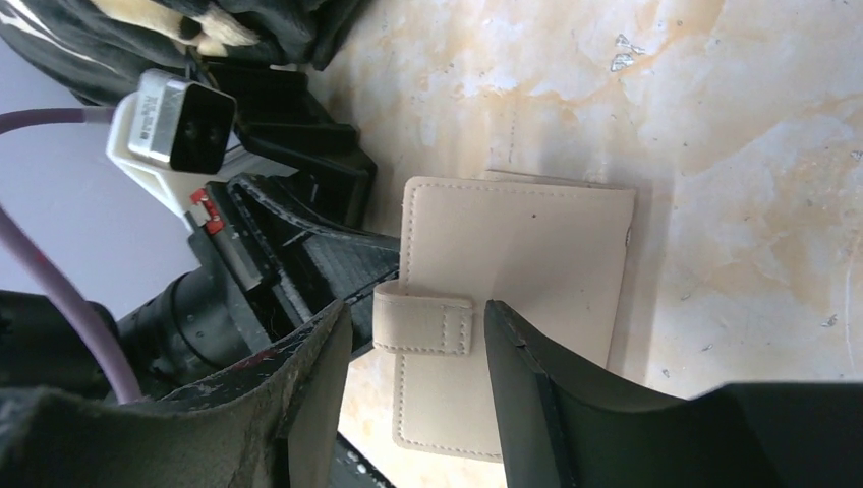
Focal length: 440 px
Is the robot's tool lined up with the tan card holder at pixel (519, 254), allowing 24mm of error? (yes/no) No.
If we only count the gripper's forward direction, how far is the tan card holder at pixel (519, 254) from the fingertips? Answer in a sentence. The forward distance from the fingertips along the gripper's axis to the tan card holder at pixel (519, 254) is 16mm.
